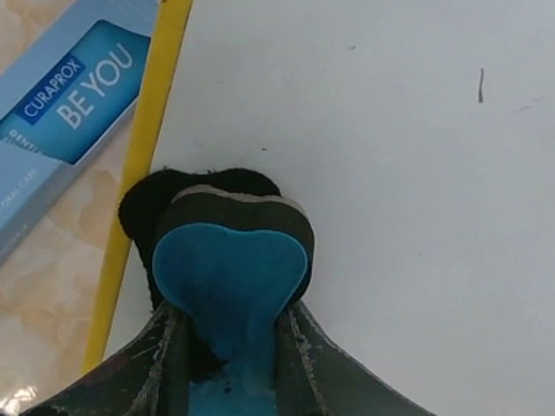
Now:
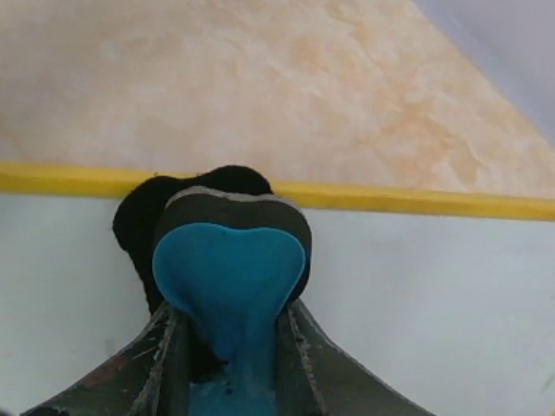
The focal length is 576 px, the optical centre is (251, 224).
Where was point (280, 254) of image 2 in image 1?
moved
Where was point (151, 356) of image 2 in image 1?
on the gripper
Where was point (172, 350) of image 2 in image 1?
on the gripper
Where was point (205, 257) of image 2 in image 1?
moved
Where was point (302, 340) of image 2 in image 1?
on the gripper
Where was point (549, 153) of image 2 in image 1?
out of view
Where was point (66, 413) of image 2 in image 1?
on the gripper
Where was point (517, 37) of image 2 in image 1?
out of view
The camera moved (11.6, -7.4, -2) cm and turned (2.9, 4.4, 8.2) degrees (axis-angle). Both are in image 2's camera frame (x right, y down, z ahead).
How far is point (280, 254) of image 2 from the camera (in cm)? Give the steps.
In image 1: it moved, so can't triangulate
Depth by eye ≈ 11.9 cm
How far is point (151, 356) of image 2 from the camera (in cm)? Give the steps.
In image 1: it moves with the camera, so can't triangulate
Depth by eye ≈ 9.8 cm
